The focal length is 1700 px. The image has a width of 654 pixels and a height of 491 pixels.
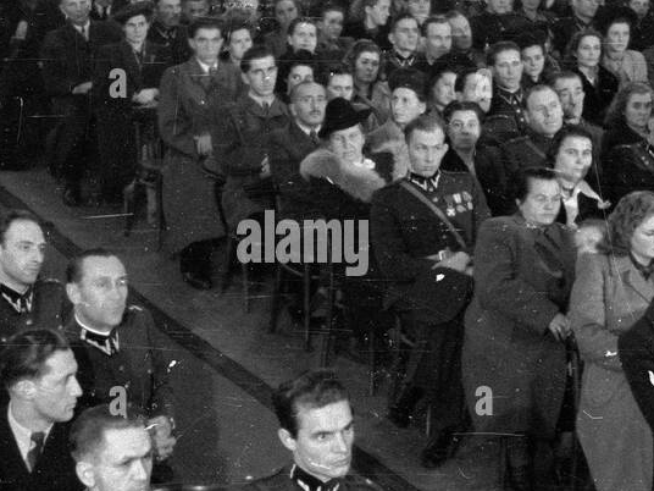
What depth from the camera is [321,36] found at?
27.1ft

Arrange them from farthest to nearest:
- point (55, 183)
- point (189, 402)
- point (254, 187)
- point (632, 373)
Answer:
point (55, 183)
point (254, 187)
point (189, 402)
point (632, 373)

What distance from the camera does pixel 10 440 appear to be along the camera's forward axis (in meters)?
3.56

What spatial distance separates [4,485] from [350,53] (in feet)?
14.7

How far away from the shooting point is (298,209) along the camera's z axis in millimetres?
5713

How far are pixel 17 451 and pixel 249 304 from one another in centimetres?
266

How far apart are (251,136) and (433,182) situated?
1479mm

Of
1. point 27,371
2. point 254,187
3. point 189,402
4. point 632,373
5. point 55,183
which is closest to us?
point 27,371

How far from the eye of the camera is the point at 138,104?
7.36 metres

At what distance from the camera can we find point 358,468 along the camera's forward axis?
4.90m

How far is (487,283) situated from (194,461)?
0.98m

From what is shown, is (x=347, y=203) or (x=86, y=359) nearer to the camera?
(x=86, y=359)

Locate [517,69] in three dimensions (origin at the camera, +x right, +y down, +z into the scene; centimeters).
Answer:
(78, -72, 699)

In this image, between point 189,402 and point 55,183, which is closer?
point 189,402

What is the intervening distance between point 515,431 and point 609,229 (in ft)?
2.19

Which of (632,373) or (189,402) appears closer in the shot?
(632,373)

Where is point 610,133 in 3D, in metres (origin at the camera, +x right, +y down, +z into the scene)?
(1.07, -0.42, 6.42)

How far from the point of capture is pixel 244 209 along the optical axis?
6360 millimetres

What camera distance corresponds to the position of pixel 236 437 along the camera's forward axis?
196 inches

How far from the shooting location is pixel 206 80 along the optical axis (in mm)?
6855

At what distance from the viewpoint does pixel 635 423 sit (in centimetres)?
439

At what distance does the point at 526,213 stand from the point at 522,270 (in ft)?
0.54

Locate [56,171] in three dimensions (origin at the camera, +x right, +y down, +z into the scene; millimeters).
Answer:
(-1195, -326, 7494)
